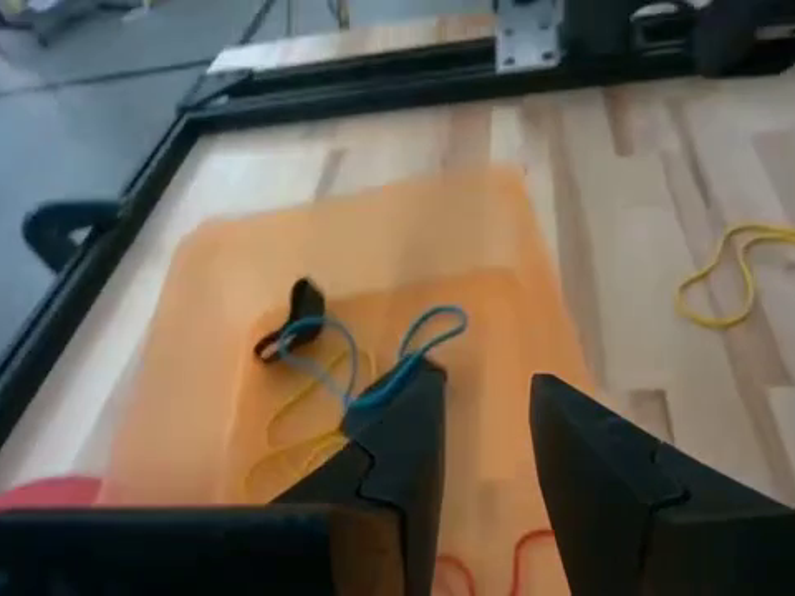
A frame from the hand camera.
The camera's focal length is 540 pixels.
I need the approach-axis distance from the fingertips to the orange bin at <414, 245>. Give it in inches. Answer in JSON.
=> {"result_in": 8.6}
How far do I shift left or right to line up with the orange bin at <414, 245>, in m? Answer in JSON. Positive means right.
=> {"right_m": -0.026}
